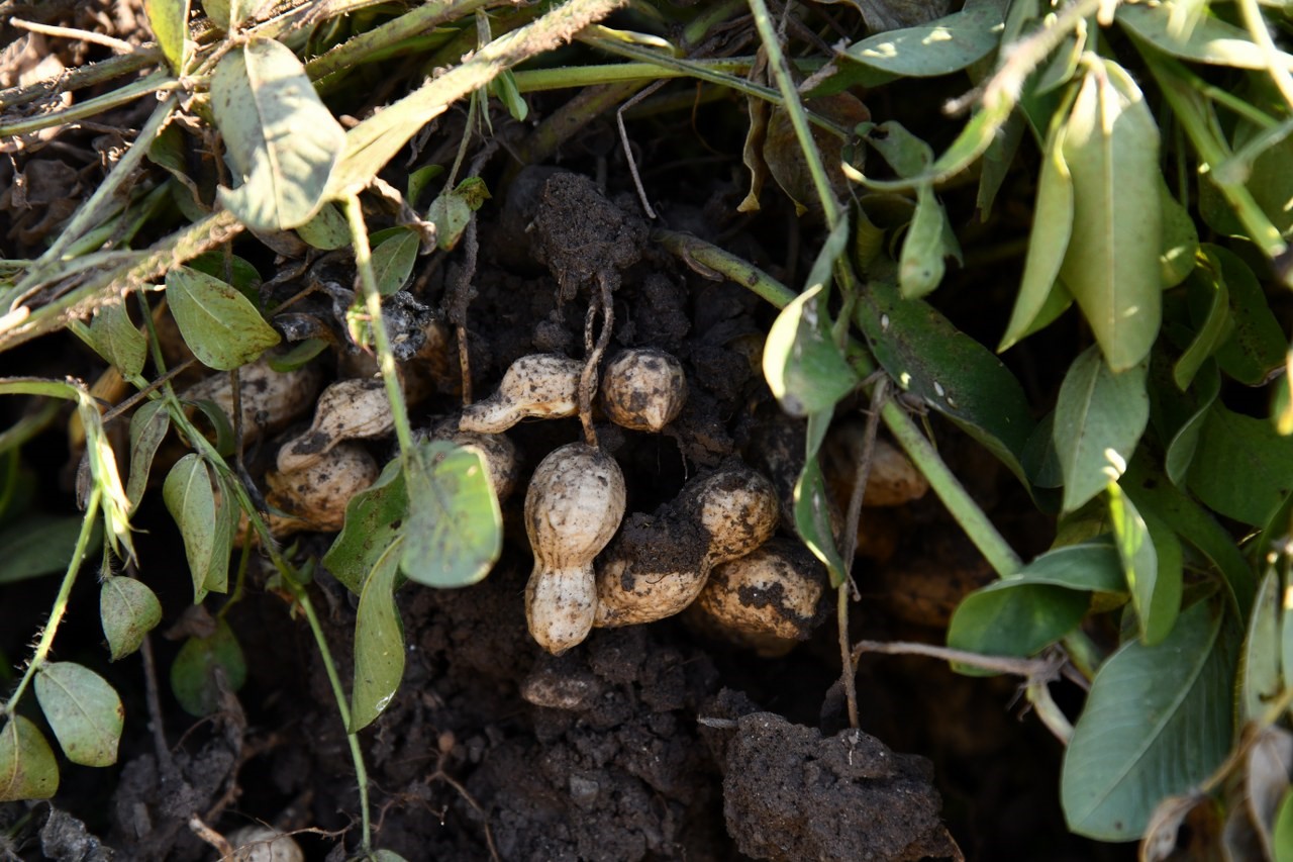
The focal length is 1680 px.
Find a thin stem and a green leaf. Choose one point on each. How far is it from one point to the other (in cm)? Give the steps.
Thin stem: pixel (339, 705), depth ≈ 31.9 cm
Green leaf: pixel (1115, 213), depth ≈ 26.3 cm
Offset in the image plane ≈ 15.7 cm
Depth offset = 31.9 − 26.3 = 5.6 cm
Straight-line distance = √(offset in the image plane² + depth offset²) = √(15.7² + 5.6²) = 16.7 cm
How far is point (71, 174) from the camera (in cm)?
33.4
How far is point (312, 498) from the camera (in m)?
0.327
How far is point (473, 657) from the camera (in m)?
0.336
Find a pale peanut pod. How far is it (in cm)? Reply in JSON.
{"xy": [569, 542], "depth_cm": 30.5}
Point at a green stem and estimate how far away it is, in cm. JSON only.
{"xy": [887, 411], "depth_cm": 29.3}
